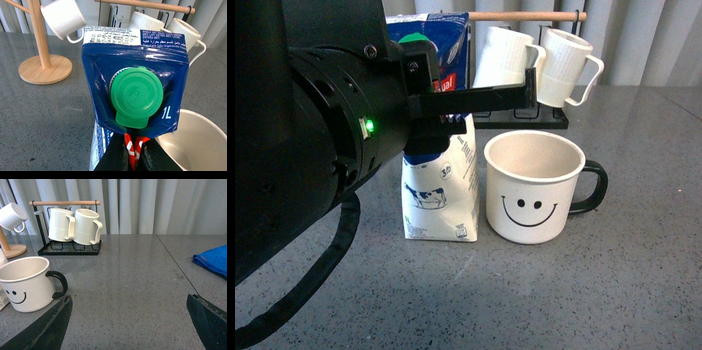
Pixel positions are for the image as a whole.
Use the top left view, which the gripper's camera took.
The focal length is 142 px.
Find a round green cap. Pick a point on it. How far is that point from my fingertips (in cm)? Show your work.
Where the fingertips would meet: pixel (126, 117), depth ≈ 10.2 cm
Round green cap: pixel (136, 95), depth ≈ 7.8 cm
Forward = object depth - fingertip depth = 7.8 - 10.2 = -2.4 cm
Right of the fingertips ≈ 0.4 cm
Down from the fingertips ≈ -1.7 cm
Distance = √(forward² + right² + down²) = √((-2.4)² + 0.4² + (-1.7)²) = 3.0 cm
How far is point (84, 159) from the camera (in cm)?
21.6
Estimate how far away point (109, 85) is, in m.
0.084
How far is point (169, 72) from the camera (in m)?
0.086
